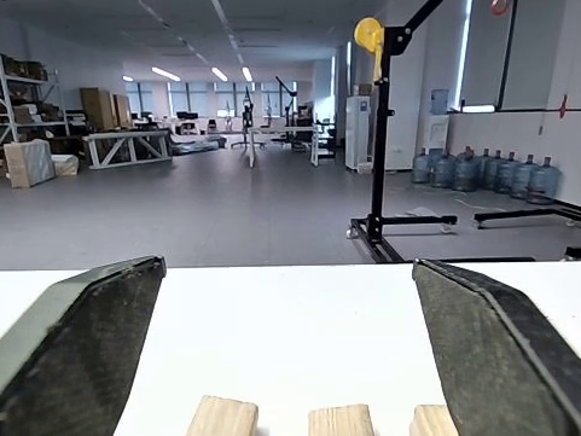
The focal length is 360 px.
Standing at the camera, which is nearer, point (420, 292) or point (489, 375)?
point (489, 375)

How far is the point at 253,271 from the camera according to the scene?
0.45 meters

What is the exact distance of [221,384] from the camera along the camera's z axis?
26.4cm

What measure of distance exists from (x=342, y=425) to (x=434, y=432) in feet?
0.16

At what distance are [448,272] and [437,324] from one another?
0.01m

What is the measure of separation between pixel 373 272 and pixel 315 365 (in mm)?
185

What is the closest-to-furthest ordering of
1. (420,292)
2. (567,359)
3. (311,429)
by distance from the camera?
(567,359)
(420,292)
(311,429)

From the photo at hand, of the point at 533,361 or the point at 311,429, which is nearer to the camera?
the point at 533,361

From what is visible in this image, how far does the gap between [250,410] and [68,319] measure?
0.623ft

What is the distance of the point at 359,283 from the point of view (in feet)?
1.36

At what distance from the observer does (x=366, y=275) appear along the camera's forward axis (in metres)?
0.43

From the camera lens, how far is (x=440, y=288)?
0.08 m

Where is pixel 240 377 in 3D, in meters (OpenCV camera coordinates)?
(-0.037, 0.120, 0.270)

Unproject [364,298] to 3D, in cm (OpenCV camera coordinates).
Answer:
(7.7, 8.5, 37.8)

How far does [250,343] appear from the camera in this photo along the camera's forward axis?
30.8 centimetres

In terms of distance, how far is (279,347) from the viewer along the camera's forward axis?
0.995 ft

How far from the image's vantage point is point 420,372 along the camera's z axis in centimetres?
26.8

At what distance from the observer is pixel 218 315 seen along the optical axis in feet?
1.16

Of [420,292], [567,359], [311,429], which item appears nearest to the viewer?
[567,359]

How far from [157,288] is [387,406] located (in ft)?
0.67

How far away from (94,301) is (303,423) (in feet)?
0.66

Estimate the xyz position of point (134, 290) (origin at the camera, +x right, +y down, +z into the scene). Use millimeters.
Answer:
(-35, 16, 82)
